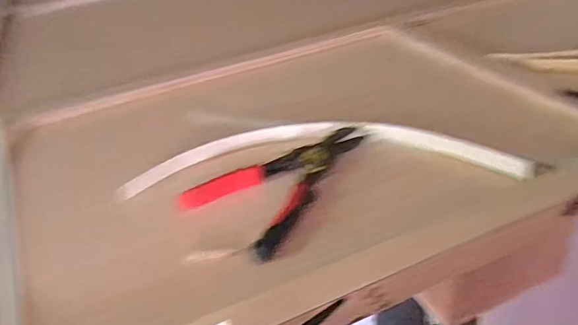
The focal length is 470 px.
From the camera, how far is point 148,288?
0.447 metres

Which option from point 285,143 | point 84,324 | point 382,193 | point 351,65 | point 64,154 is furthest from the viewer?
point 351,65

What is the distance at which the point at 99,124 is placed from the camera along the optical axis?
27.50 inches

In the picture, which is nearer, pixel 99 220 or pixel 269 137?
pixel 99 220

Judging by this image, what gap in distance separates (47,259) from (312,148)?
0.311 m

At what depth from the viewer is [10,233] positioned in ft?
1.787

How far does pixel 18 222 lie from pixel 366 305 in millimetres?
422

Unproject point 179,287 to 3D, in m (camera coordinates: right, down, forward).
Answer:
(-0.105, 0.120, 0.449)

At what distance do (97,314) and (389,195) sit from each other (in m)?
0.304

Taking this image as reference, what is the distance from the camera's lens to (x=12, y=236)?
538 millimetres

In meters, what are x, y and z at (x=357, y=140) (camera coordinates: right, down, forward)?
(0.085, -0.028, 0.583)

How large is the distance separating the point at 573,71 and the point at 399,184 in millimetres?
454

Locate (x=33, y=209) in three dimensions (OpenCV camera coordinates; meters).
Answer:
(-0.312, 0.057, 0.570)

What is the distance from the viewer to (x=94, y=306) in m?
0.428

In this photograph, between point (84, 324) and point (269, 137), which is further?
point (269, 137)

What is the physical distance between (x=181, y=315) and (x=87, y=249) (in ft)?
0.425

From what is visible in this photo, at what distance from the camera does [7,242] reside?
529mm

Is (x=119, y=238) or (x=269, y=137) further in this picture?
(x=269, y=137)

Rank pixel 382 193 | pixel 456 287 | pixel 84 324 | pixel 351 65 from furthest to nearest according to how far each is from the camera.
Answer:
pixel 456 287 > pixel 351 65 > pixel 382 193 > pixel 84 324

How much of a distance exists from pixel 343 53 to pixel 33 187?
53.5cm

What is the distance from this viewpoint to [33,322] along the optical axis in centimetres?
40.7

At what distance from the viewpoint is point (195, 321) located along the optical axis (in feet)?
1.403

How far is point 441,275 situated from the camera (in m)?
0.433
